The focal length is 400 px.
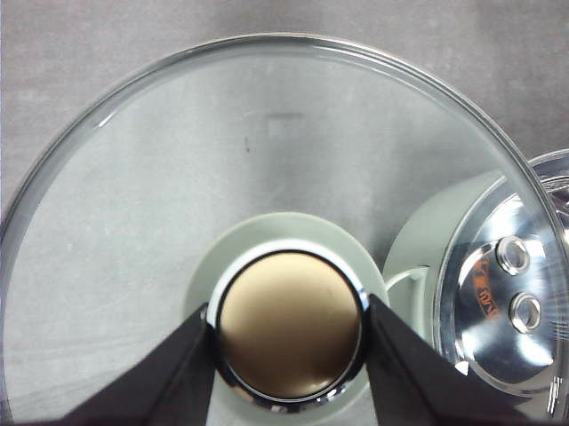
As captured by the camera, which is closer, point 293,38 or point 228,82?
point 293,38

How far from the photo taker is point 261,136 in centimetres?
41.0

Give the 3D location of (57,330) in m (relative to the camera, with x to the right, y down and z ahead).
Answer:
(-0.217, 0.108, 0.370)

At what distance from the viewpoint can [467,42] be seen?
1.425 ft

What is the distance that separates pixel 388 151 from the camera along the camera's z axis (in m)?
0.415

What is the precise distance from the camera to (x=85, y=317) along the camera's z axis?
373mm

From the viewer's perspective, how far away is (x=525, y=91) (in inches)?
16.89

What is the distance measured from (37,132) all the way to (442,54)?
0.419 meters

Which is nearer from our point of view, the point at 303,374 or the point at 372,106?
the point at 303,374

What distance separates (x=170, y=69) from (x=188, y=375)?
4.95 inches

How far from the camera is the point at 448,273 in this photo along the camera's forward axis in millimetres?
257

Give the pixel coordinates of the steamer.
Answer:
(498, 284)

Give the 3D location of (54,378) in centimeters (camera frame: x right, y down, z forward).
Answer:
(-21.6, 14.9, 36.2)

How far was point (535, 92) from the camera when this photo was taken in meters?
0.429

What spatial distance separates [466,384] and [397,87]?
39.3 cm

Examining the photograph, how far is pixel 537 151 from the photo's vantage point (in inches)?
16.53

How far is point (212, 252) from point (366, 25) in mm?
390
